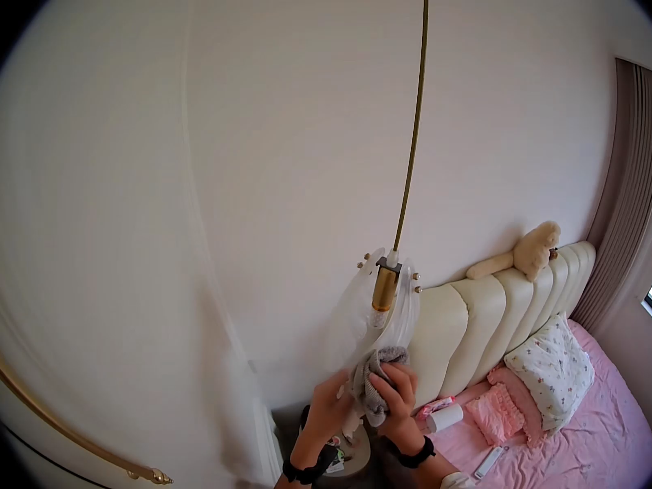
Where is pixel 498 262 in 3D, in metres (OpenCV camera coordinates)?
(0.577, 0.058, 0.698)

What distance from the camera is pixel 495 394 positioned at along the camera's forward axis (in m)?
0.72

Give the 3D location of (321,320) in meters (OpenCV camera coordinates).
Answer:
(-0.013, 0.214, 0.691)

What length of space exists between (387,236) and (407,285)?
33.2 cm

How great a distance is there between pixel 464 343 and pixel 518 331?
1.177ft

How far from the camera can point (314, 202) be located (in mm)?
566

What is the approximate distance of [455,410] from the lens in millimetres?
682

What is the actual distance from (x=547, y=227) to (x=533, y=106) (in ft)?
1.46

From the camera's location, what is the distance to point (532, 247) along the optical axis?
0.61 metres

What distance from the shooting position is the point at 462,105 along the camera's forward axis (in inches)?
21.11

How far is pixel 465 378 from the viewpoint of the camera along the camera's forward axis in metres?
0.76

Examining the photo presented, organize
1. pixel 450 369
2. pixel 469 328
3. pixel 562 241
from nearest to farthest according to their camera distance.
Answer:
pixel 469 328
pixel 450 369
pixel 562 241

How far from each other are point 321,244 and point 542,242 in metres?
0.70

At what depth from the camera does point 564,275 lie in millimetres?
742

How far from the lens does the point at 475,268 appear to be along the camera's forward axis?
68.3cm

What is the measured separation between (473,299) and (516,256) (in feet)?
0.84

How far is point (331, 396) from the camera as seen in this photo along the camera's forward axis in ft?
0.98

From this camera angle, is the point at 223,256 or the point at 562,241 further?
the point at 562,241

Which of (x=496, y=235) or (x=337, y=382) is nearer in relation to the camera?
(x=337, y=382)

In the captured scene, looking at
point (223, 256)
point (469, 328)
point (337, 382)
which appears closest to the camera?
point (337, 382)

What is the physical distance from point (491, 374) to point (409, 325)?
0.89m

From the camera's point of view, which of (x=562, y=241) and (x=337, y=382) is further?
(x=562, y=241)

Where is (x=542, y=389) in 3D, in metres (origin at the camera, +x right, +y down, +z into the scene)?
(0.868, 0.589, 0.591)
